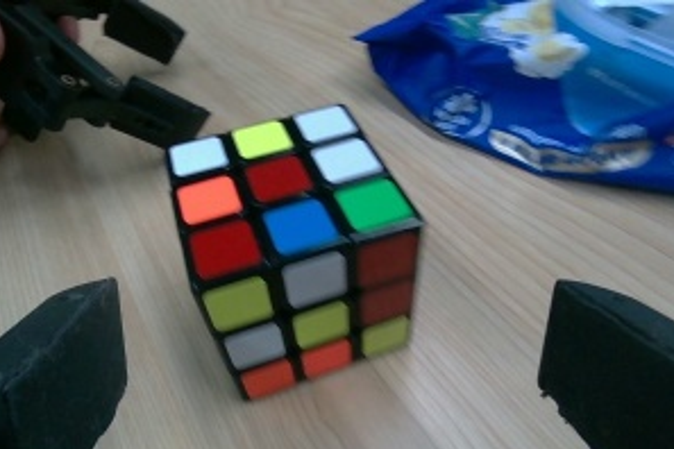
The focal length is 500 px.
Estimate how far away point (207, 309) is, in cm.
11.7
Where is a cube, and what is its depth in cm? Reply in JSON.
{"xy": [293, 243], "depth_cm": 11.7}
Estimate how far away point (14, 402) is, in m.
0.060
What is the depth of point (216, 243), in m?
0.119
